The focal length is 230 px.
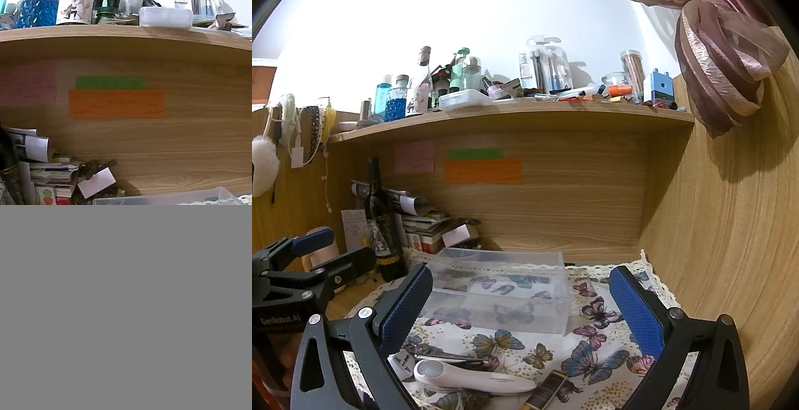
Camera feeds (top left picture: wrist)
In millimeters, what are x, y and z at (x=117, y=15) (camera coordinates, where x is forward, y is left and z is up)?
(312, 15, 125)

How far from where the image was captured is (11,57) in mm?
393

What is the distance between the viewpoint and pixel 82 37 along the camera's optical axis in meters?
0.273

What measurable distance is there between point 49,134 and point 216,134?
15.41 inches

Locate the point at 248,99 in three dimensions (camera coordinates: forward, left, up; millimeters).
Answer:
(522, -303, 19)

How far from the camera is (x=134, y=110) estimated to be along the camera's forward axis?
0.501 metres

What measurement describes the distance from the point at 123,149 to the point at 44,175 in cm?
19.3

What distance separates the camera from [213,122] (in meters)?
0.519

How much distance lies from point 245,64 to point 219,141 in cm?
20.0

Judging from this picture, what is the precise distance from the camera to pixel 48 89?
479 mm

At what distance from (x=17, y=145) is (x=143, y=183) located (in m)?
0.300

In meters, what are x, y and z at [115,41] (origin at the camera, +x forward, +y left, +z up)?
(0.307, 0.015, 0.083)

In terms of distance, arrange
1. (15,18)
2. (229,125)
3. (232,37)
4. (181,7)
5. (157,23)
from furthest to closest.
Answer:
(229,125) → (181,7) → (15,18) → (232,37) → (157,23)

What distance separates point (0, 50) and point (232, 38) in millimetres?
338

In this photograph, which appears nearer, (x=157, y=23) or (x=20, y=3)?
(x=157, y=23)

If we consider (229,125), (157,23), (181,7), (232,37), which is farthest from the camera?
(229,125)

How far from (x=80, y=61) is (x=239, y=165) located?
18.48 inches

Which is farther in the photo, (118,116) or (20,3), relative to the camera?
(118,116)

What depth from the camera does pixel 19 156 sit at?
370mm

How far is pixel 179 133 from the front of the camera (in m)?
0.514

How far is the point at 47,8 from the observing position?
30.0cm

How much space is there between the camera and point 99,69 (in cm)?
48.8

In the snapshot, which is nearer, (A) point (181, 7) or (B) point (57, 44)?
(B) point (57, 44)
